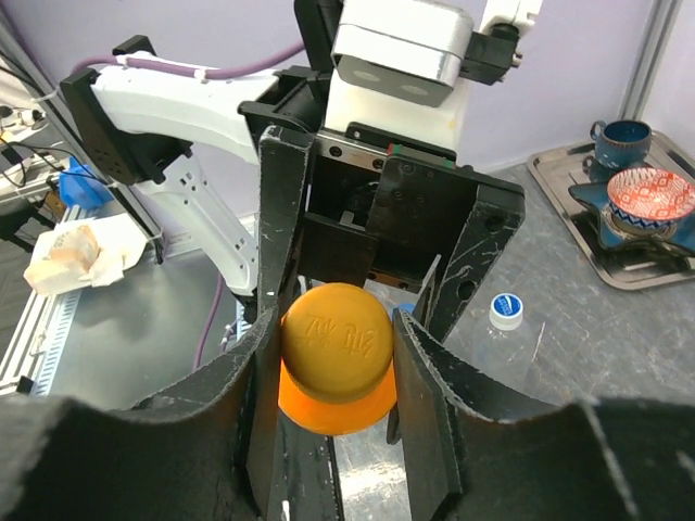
[request] Which is closest to the camera between the surface at (x=163, y=404) and the surface at (x=481, y=40)? Reply in plain English.
[reply] Should be the surface at (x=163, y=404).
[request] Which is closest to the camera between the surface at (x=135, y=310) and the surface at (x=354, y=134)? Reply in plain English.
[reply] Should be the surface at (x=354, y=134).
[request] Which is closest to the camera between the surface at (x=560, y=151) and the surface at (x=110, y=199)? Reply in plain English.
[reply] Should be the surface at (x=560, y=151).
[request] how far away is the surface at (x=390, y=376) from the camera in this shot
I need it in cm. Reply in plain English.
[reply] Depth: 16.2 cm.
[request] Measure the surface at (x=481, y=40) to the surface at (x=354, y=134), straight line. I need it in cm. Reply in plain English.
[reply] ~6.5 cm
